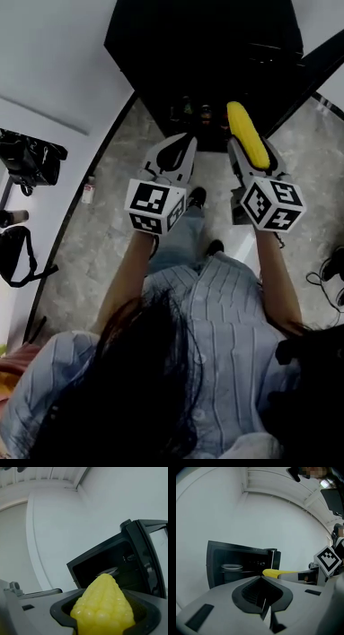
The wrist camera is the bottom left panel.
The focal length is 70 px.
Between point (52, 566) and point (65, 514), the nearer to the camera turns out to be point (52, 566).
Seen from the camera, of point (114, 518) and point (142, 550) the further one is point (114, 518).
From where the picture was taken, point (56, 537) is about 86.2cm away.
